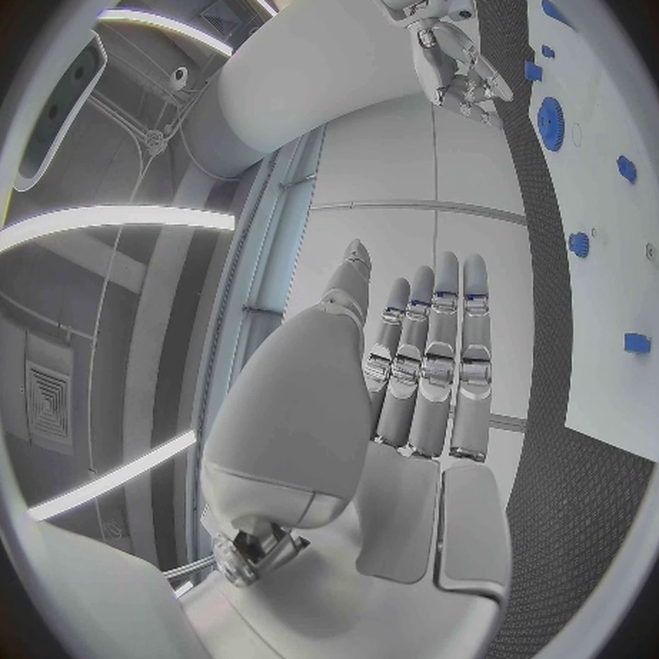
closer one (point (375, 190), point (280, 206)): point (375, 190)
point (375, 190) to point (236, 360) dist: 1.54m
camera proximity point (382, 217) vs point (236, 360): point (382, 217)
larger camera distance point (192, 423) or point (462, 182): point (192, 423)
